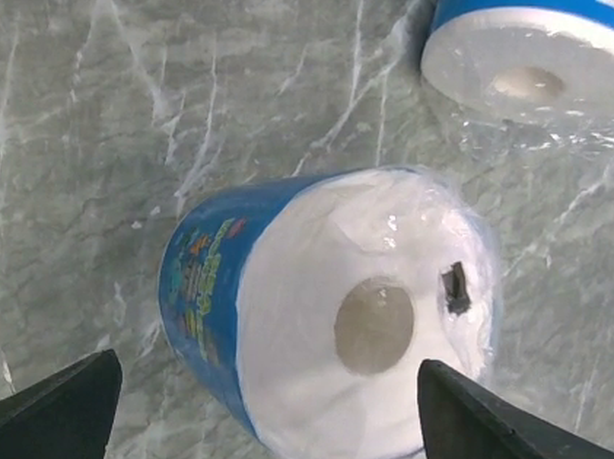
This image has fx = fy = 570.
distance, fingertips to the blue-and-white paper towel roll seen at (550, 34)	192 millimetres
